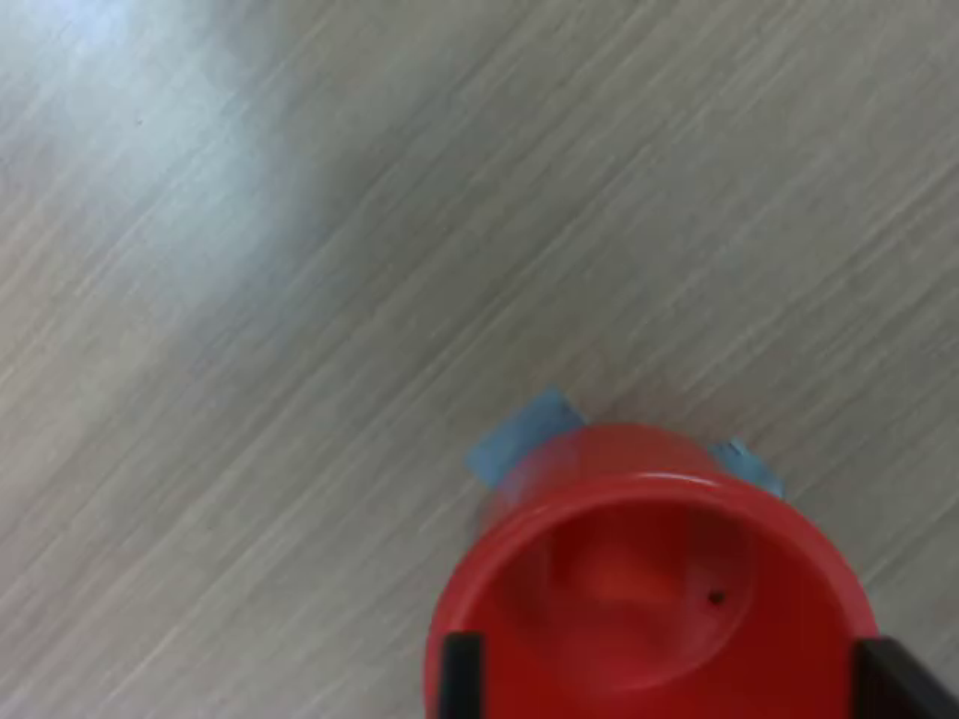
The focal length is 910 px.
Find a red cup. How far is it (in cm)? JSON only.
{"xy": [634, 583], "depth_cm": 26.5}
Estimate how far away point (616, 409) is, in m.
0.26
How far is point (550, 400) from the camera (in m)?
0.26
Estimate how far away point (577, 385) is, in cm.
25.8
